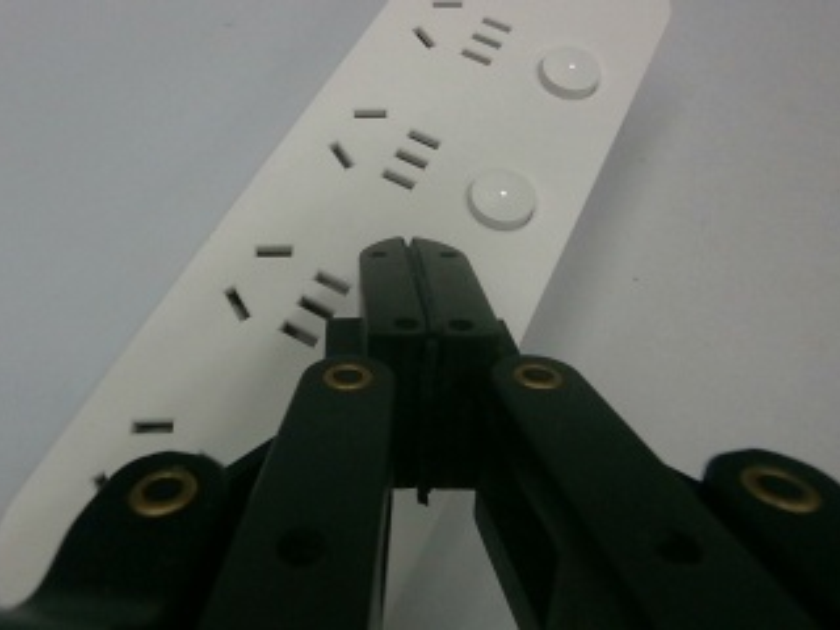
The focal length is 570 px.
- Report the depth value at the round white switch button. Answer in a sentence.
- From where the picture was taken, the round white switch button is about 12.6 cm away.
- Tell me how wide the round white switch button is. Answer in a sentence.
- The estimated width of the round white switch button is 1.5 cm.
